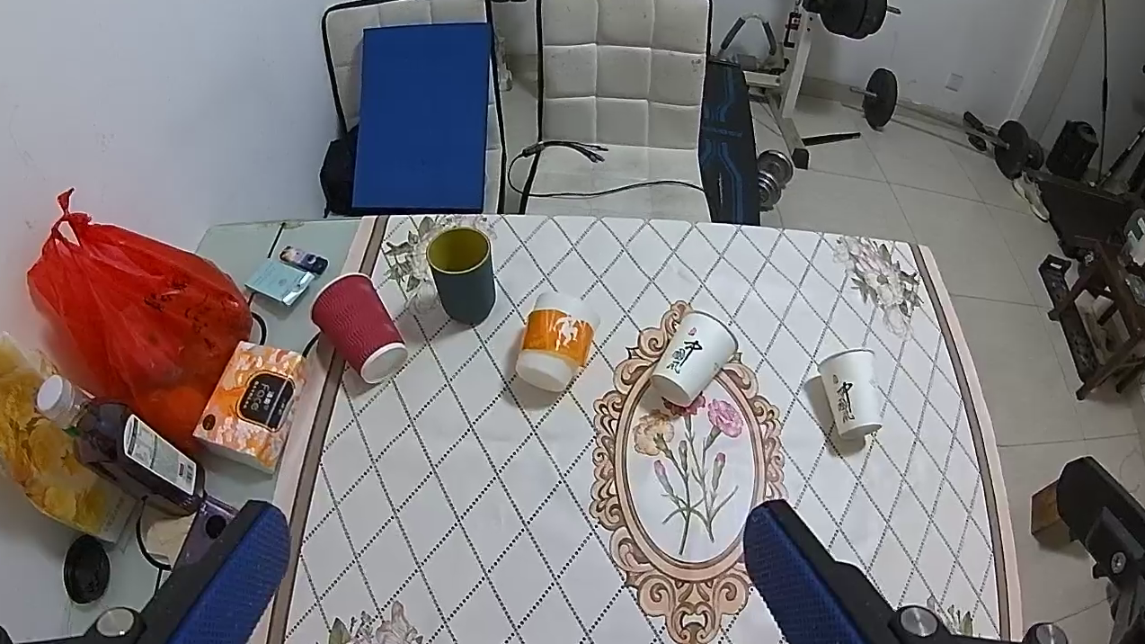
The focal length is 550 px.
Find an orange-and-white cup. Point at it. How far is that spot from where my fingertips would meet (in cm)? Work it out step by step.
Where the fingertips would meet: at (514, 485), depth ≈ 13.1 cm
Orange-and-white cup: at (554, 346), depth ≈ 55.3 cm
Forward = object depth - fingertip depth = 55.3 - 13.1 = 42.2 cm
Right of the fingertips ≈ 3.9 cm
Down from the fingertips ≈ -2.9 cm
Distance = sqrt(forward^2 + right^2 + down^2) = sqrt(42.2^2 + 3.9^2 + (-2.9)^2) = 42.5 cm
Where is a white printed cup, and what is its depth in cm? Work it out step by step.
Position in the image: (691, 353)
Opposite edges: (658, 394), (720, 322)
Apparent size = sqrt((720 - 658)^2 + (394 - 322)^2) = 95 px
Real size ≈ 9.9 cm
Distance from the camera = focal length * real size / apparent size = 550 * 9.9 / 95 = 57.3 cm
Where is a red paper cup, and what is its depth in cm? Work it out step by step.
Position in the image: (359, 327)
Opposite edges: (330, 284), (393, 374)
Apparent size = sqrt((393 - 330)^2 + (374 - 284)^2) = 110 px
Real size ≈ 12.2 cm
Distance from the camera = focal length * real size / apparent size = 550 * 12.2 / 110 = 61.0 cm
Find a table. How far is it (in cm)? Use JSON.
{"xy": [475, 539], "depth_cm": 51.2}
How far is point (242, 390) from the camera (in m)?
0.56
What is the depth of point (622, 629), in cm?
45.3
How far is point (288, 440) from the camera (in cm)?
57.6
